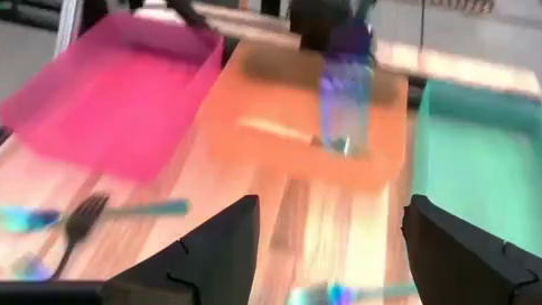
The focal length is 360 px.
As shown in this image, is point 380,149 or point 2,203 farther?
point 380,149

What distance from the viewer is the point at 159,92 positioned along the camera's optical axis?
56.2 centimetres

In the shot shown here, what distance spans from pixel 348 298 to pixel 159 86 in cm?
40.9

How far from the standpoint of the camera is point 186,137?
1.664 feet

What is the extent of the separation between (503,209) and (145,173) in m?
0.458

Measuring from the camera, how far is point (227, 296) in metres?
0.078

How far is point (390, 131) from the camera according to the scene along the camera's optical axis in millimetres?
531

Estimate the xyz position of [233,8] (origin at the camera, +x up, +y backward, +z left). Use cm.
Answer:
(28.1, -71.1, 7.2)

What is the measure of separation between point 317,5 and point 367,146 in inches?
8.07

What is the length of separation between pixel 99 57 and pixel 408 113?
0.493m

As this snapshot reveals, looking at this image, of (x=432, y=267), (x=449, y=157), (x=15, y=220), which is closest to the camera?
(x=432, y=267)

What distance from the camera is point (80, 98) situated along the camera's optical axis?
0.542m

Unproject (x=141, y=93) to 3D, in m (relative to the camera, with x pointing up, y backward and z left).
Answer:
(0.089, -0.558, 0.194)

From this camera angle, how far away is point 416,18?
2695 millimetres

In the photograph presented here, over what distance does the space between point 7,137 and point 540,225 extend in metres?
0.696

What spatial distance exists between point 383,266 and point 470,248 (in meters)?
0.359

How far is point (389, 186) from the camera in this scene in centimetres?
47.2

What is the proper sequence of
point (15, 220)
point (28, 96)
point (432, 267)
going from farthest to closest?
point (28, 96) → point (15, 220) → point (432, 267)

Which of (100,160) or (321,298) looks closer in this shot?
(321,298)

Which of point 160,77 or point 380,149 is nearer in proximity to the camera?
point 380,149

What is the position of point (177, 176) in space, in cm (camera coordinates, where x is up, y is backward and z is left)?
(-3.0, -46.5, 11.7)

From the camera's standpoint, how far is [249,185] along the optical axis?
461mm

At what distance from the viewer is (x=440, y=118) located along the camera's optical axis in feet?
1.853
